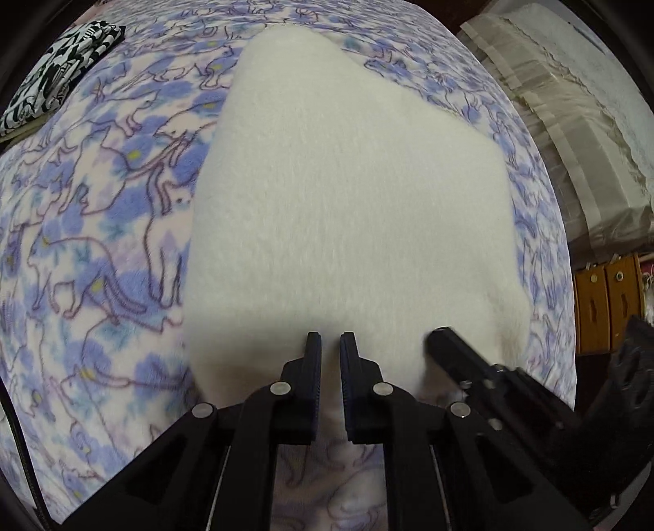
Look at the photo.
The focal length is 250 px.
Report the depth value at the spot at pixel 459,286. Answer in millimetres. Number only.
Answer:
170
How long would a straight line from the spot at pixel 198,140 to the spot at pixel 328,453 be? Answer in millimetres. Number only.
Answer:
287
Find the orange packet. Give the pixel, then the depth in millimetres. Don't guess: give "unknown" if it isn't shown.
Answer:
unknown
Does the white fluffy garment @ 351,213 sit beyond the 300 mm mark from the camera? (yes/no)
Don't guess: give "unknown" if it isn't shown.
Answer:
No.
